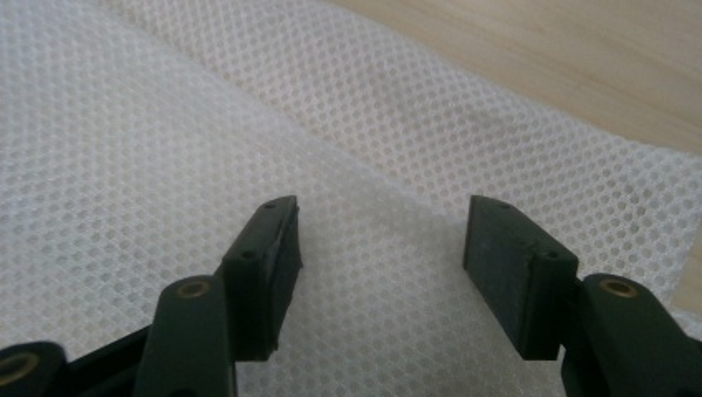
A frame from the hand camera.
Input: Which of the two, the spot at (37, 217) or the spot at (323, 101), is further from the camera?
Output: The spot at (323, 101).
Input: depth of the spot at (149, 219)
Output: 0.107 meters.
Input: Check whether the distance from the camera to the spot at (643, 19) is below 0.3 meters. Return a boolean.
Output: True
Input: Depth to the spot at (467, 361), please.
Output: 0.095 meters.
